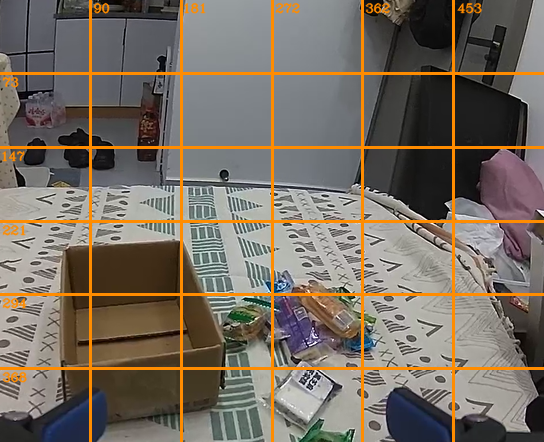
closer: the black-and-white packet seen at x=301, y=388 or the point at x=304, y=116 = the black-and-white packet seen at x=301, y=388
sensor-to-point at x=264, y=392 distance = 460 mm
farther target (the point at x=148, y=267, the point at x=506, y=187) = the point at x=506, y=187
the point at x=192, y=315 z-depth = 490 mm
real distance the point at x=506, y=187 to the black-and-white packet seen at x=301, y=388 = 788 mm
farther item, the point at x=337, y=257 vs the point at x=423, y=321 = the point at x=337, y=257
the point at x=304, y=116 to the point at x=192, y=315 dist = 1540 mm
